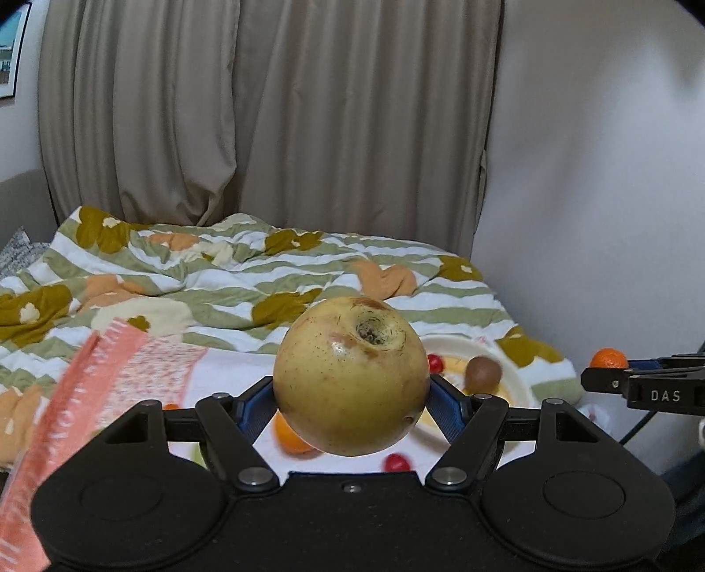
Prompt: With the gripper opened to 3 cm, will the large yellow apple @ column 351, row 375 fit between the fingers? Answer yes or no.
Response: No

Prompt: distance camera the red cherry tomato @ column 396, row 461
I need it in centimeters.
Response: 30.1 cm

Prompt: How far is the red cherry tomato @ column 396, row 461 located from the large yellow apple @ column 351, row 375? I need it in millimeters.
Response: 234 mm

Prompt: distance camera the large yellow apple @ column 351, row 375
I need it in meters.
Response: 0.112 m

